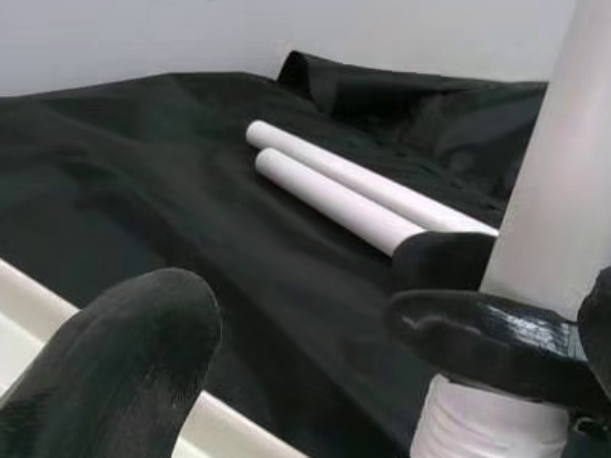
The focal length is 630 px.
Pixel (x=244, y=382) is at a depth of 36.1 centimeters.
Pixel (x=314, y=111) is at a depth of 79.1 centimeters.
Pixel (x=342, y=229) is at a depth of 54.5 centimeters.
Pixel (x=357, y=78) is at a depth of 78.7 centimeters.
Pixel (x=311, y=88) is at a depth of 81.2 centimeters.
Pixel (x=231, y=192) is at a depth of 56.7 centimeters.
